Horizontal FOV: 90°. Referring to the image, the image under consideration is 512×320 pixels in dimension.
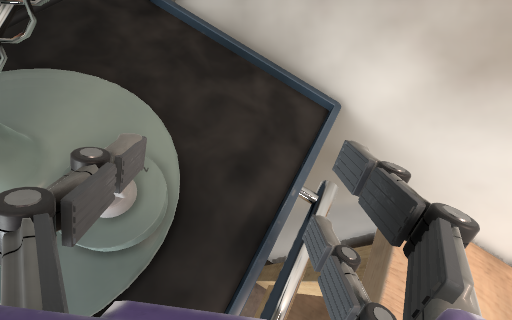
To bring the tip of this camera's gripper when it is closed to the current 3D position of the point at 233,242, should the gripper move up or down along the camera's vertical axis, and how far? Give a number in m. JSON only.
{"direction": "down", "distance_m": 0.056}

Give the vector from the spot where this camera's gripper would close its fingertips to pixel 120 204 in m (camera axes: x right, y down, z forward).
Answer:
(-0.073, 0.015, 0.010)

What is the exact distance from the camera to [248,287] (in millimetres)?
191

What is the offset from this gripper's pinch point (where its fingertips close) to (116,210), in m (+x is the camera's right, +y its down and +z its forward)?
(-0.076, 0.019, 0.012)

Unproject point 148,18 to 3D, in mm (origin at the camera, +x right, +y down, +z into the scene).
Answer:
(-123, -162, 293)

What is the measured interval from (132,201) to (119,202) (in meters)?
0.012

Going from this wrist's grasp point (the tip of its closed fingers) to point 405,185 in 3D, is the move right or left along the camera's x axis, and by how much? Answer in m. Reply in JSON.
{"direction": "right", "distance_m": 0.070}

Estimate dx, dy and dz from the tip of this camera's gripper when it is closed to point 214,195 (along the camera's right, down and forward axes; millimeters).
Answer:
(-26, 19, 78)

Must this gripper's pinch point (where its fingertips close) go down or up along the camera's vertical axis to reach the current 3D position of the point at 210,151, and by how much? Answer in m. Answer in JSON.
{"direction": "up", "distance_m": 0.020}

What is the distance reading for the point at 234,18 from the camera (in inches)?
11.04

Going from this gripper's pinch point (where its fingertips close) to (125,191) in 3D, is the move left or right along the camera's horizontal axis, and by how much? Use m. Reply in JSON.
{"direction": "left", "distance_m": 0.067}

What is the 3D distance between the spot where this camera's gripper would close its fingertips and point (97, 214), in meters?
0.070

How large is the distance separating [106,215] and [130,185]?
24 millimetres

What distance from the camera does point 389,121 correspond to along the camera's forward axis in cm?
28.4

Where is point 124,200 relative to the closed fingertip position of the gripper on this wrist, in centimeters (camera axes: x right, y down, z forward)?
(-7.1, 1.3, 1.1)

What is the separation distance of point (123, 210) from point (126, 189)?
0.83 inches

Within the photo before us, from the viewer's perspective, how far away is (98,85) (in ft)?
0.732

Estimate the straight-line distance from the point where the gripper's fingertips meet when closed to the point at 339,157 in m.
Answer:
0.061

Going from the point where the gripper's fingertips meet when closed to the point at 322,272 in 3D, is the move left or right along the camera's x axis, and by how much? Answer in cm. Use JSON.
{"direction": "right", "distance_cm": 4.7}

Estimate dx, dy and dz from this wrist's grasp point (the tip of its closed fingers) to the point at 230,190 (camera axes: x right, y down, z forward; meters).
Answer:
(-0.013, 0.016, 0.084)
